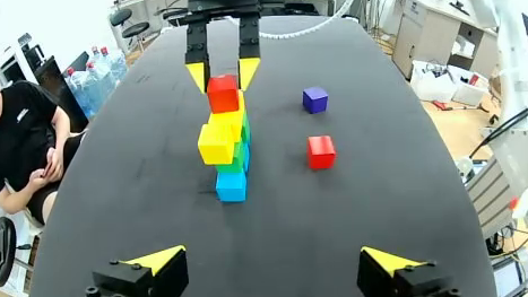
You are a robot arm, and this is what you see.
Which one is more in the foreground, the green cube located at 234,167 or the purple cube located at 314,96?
the green cube

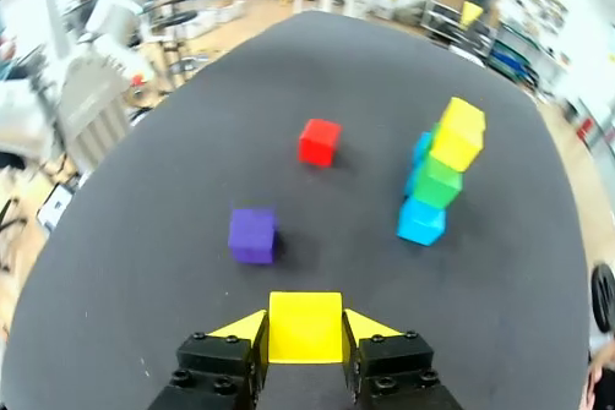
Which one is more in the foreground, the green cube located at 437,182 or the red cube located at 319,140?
the green cube

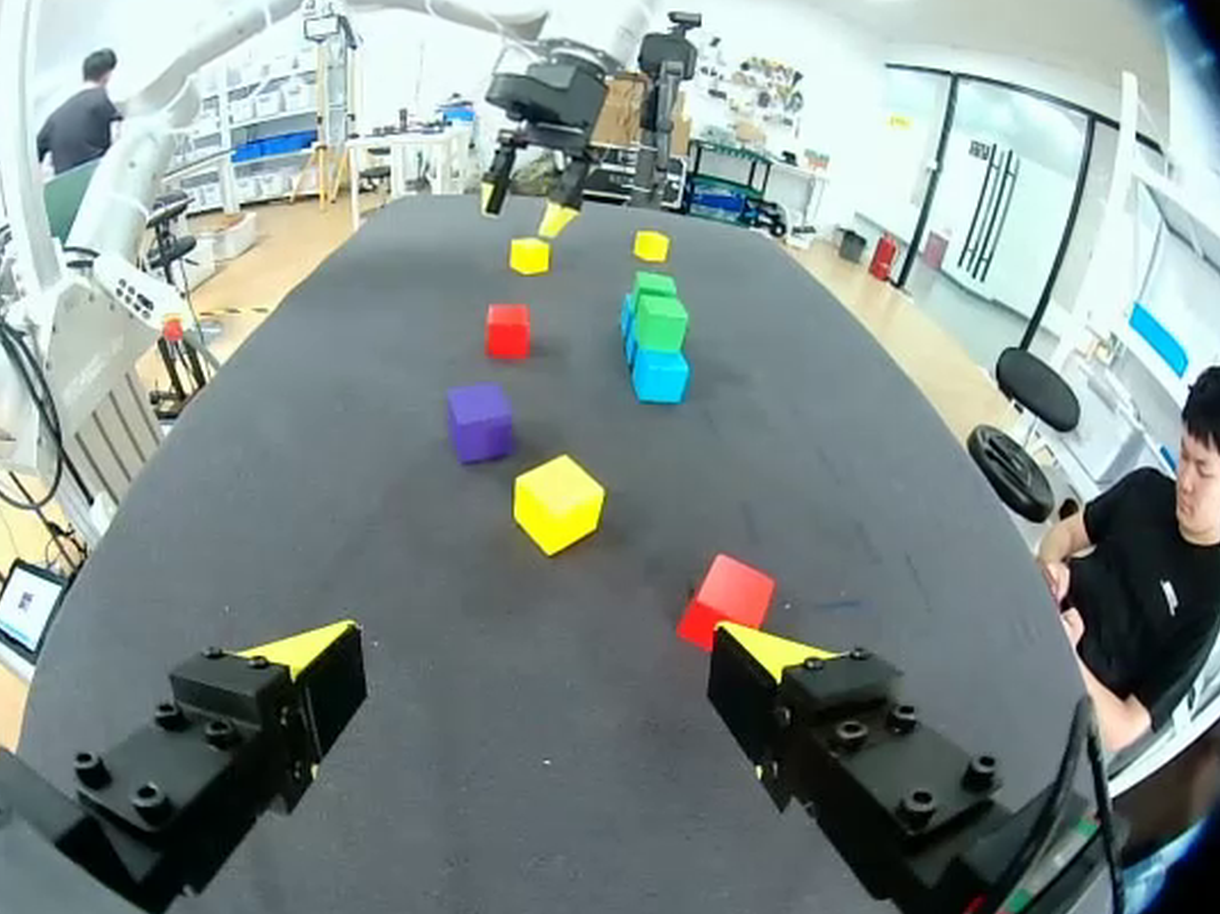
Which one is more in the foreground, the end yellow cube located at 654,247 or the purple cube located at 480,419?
the purple cube

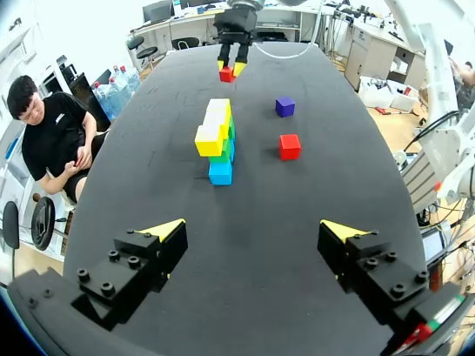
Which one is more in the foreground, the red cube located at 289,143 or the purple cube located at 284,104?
the red cube

